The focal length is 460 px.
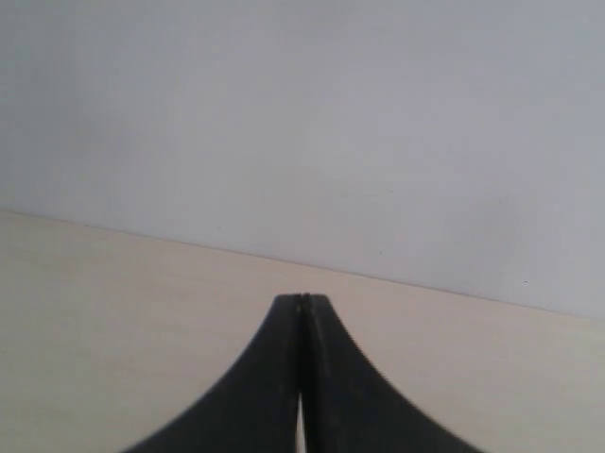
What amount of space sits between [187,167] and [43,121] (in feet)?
0.647

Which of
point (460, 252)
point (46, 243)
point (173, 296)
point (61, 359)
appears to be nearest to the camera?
point (61, 359)

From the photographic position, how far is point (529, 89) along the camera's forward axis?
0.588 metres

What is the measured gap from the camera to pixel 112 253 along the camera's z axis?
0.630 meters

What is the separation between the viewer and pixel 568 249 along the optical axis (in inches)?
27.23

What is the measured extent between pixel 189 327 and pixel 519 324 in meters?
0.477

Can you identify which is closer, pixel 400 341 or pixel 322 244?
pixel 400 341

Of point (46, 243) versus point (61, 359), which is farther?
point (46, 243)

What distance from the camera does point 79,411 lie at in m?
0.376

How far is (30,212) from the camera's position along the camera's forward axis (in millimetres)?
689

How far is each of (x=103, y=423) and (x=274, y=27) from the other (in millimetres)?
453

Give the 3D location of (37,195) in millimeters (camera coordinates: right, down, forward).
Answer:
(-380, -14, 678)

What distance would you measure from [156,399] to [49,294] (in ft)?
0.653

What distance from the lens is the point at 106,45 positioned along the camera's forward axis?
1.930 ft

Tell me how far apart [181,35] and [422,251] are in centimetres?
44.9

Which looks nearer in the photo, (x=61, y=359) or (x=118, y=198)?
(x=61, y=359)

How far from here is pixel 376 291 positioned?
0.690 m

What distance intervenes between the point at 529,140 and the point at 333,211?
278 mm

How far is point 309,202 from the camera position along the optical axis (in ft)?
2.203

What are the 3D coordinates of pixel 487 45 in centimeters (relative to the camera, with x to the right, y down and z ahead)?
(22.5, -19.3, 56.7)

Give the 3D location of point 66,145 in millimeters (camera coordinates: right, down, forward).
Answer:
(-322, -82, 646)

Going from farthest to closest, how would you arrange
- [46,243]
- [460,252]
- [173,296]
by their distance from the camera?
[460,252] → [46,243] → [173,296]

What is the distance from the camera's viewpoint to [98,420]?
372 millimetres
